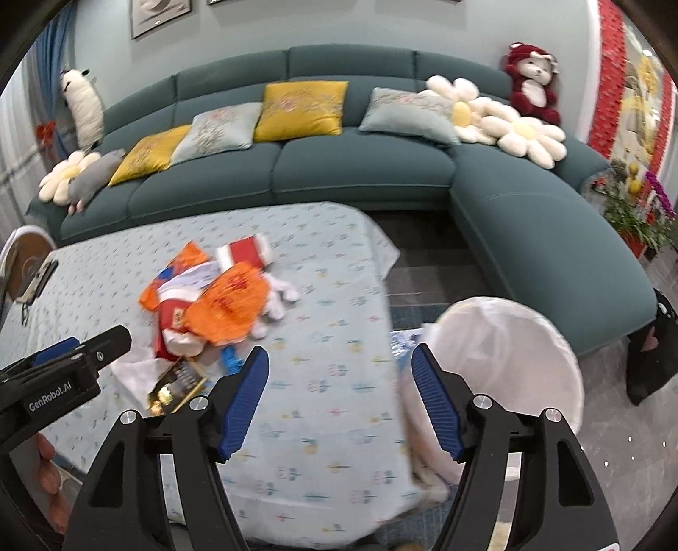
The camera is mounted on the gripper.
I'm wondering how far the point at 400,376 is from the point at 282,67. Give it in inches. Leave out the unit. 61.3
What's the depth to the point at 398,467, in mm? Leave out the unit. 216
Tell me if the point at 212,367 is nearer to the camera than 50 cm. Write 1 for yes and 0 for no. 1
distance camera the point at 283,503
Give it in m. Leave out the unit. 0.190
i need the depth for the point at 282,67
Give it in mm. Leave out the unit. 1050
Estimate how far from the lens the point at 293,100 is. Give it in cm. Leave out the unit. 98.4
